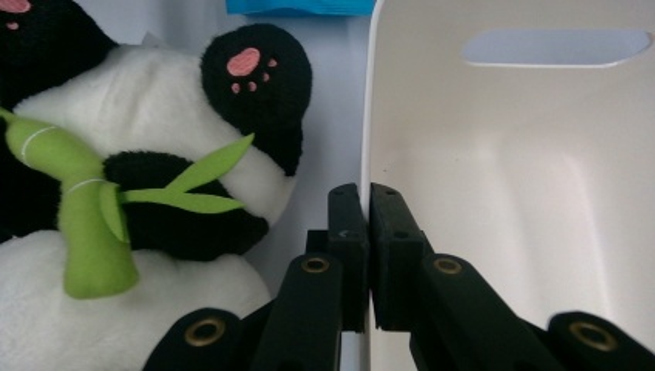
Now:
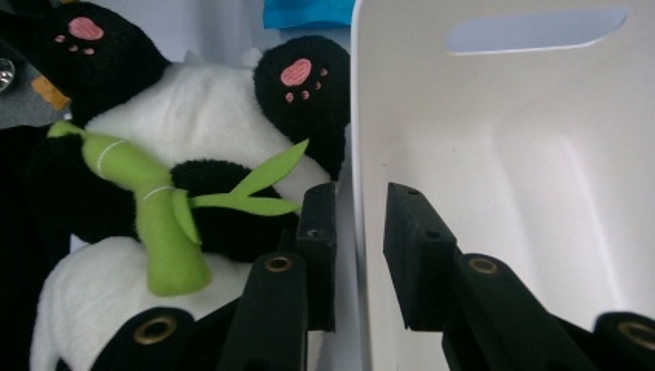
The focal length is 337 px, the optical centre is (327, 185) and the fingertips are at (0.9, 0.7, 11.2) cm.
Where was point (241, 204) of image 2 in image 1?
[177, 201]
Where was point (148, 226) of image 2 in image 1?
[69, 222]
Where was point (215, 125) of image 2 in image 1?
[158, 115]
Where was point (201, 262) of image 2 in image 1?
[128, 261]
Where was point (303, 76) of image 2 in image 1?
[250, 66]
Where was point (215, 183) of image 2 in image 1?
[151, 177]
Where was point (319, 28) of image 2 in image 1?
[283, 16]
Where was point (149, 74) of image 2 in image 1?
[87, 56]
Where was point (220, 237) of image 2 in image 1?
[155, 235]
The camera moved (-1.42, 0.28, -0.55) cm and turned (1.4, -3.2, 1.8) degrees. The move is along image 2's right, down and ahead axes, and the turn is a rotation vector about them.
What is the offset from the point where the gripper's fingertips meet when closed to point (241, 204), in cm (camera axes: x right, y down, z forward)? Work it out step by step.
Same point in image 1: (177, 201)
Lens distortion: small
With the camera's turn undone = (177, 201) rotated by (-1.4, 3.2, -1.8) degrees = (199, 213)
Disparity in x = 199 − 241 = -42 px
Pixels from centre = 199 − 327 = -128 px
Depth = (focal length × move right − pixels from centre × move ahead) / disparity = (337 × (-1.42) − (-128) × (-0.55)) / (-42) = (-478.54 − 70.4) / (-42) = -548.94 / (-42) = 13.1 cm
Right of the camera = (x − centre x) × depth / focal length = (241 − 327) × 13.1 / 337 = -3.3 cm
Down from the camera = (y − centre y) × depth / focal length = (204 − 185) × 13.1 / 337 = 0.7 cm
Offset = (right, down, depth) − fingertips = (-3.3, 0.7, 13.1) − (0.9, 0.7, 11.2) = (-4.2, 0.0, 1.9) cm
If I closed now, would that point be between the fingertips? no
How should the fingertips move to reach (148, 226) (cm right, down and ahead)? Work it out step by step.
Same point in image 1: (69, 222)
Lens distortion: small
With the camera's turn undone = (69, 222) rotated by (-1.4, 3.2, -1.8) degrees = (98, 236)
Disparity in x = 98 − 148 = -50 px
Pixels from centre = 98 − 327 = -229 px
Depth = (focal length × move right − pixels from centre × move ahead) / disparity = (337 × (-1.42) − (-229) × (-0.55)) / (-50) = (-478.54 − 125.95) / (-50) = -604.49 / (-50) = 12.1 cm
Right of the camera = (x − centre x) × depth / focal length = (148 − 327) × 12.1 / 337 = -6.4 cm
Down from the camera = (y − centre y) × depth / focal length = (226 − 185) × 12.1 / 337 = 1.5 cm
Offset = (right, down, depth) − fingertips = (-6.4, 1.5, 12.1) − (0.9, 0.7, 11.2) = (-7.3, 0.8, 0.9) cm
If I closed now, would that point be between the fingertips? no
